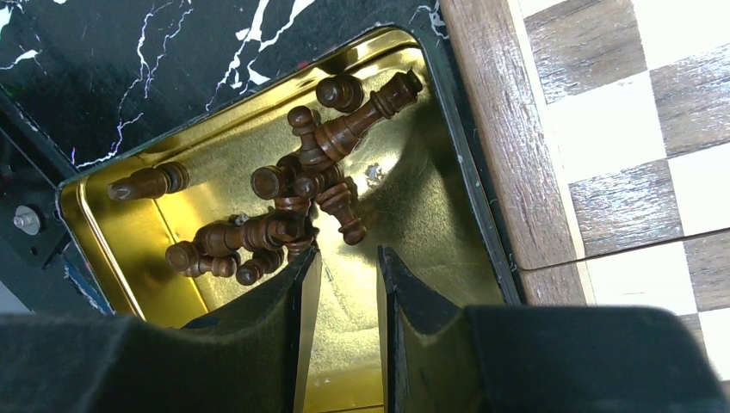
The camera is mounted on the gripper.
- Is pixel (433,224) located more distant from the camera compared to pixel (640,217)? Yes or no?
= Yes.
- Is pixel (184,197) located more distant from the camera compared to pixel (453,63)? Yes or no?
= Yes.
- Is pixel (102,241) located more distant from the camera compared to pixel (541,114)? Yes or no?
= Yes.
